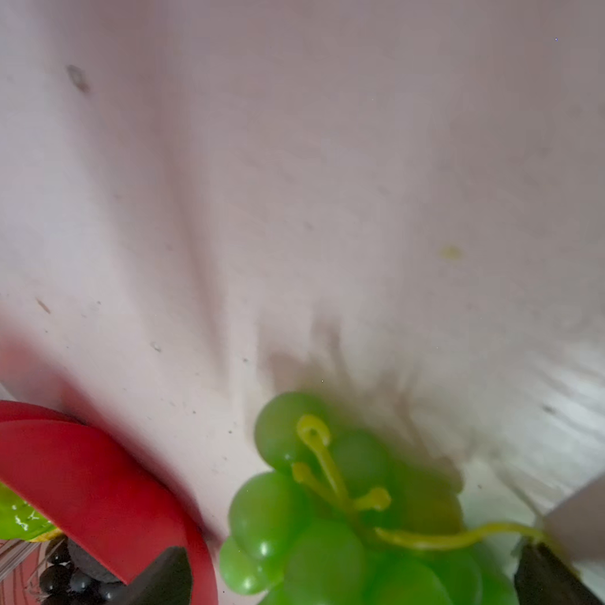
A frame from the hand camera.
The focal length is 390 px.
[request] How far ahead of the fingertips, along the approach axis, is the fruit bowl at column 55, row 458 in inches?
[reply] 4.1 inches.
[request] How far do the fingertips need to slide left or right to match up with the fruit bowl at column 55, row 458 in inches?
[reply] Left by 6.3 inches.
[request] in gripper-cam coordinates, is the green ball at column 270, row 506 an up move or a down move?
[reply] Up.
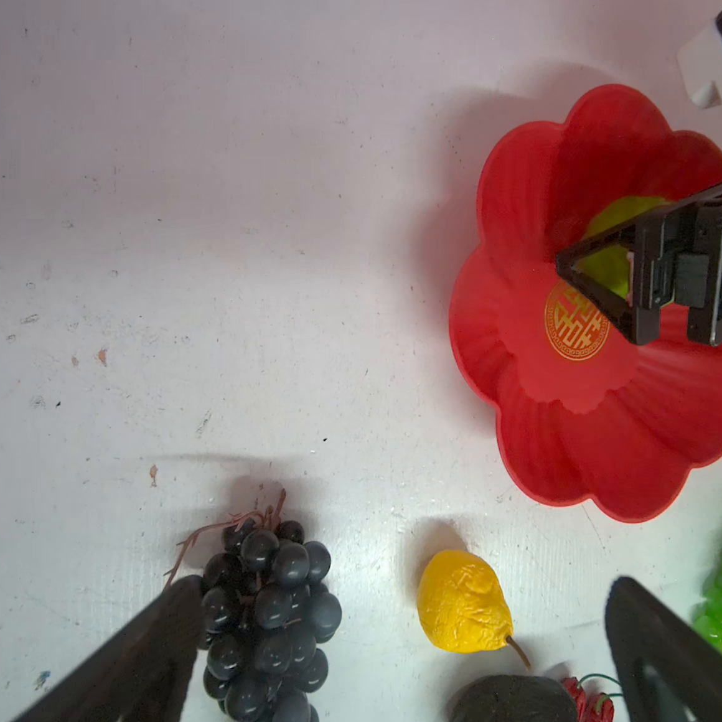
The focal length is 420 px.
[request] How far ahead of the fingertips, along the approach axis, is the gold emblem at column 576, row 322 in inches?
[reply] 9.0 inches.
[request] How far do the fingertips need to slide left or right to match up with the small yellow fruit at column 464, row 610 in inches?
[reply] Right by 1.5 inches.
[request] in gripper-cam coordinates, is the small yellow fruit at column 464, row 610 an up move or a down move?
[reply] Down.
